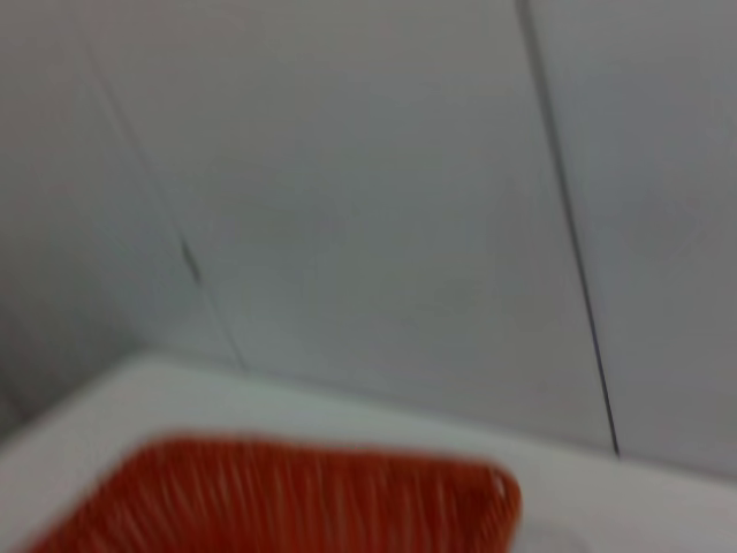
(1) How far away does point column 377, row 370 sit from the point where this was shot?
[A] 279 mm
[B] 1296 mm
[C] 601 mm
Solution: C
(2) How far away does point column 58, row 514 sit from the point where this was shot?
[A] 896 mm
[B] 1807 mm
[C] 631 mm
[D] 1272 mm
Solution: C
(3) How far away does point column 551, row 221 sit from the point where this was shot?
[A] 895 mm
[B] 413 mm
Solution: B
